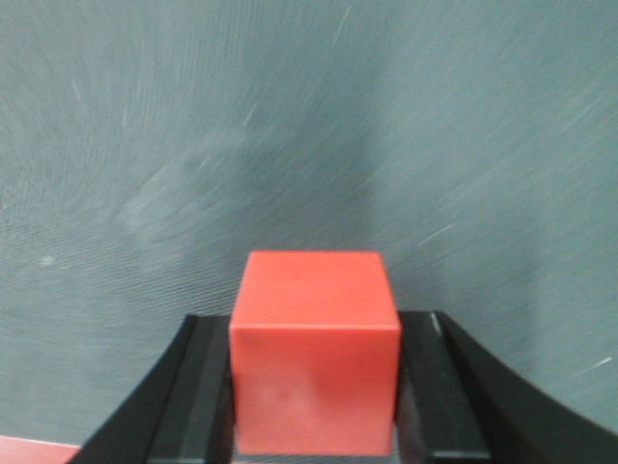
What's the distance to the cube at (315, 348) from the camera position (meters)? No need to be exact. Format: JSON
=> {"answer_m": 0.10}
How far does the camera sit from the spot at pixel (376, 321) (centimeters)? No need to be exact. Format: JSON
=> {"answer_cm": 10}
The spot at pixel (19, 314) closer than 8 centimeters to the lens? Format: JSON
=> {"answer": false}
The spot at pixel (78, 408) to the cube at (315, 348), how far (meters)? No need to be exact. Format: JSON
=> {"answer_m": 0.13}
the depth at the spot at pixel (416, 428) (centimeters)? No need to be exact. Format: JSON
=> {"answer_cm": 9}
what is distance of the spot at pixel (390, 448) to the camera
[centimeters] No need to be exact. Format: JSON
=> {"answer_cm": 11}
